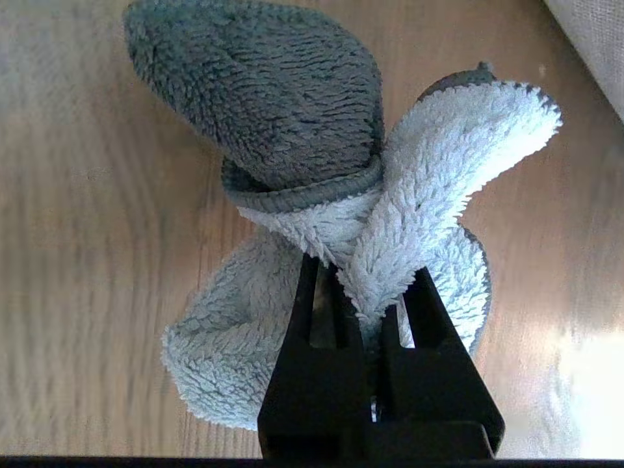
<question>What's the depth to the wood plank floor at pixel 34,227? Report lengths in cm.</question>
<answer>17.1</answer>
<question>Estimate the true distance between the wood plank floor at pixel 34,227 and the spot at pixel 617,182. Report lengths in cm.</question>
<answer>47.8</answer>
<question>How far from the camera would you say the spot at pixel 78,318 is? Report lengths in cm.</question>
<answer>18.5</answer>
<question>Tell which is farther away: the spot at pixel 617,182 or the spot at pixel 364,275.</question>
<answer>spot at pixel 617,182</answer>
<question>how far behind the spot at pixel 47,444, depth-wise, is the spot at pixel 578,293? Report lengths in cm.</question>
<answer>22.5</answer>
<question>Please estimate how far the spot at pixel 364,275 lies from the spot at pixel 578,293. Report lengths in cm.</question>
<answer>40.6</answer>
<question>The spot at pixel 151,293 — depth? Report lengths in cm.</question>
<answer>19.9</answer>
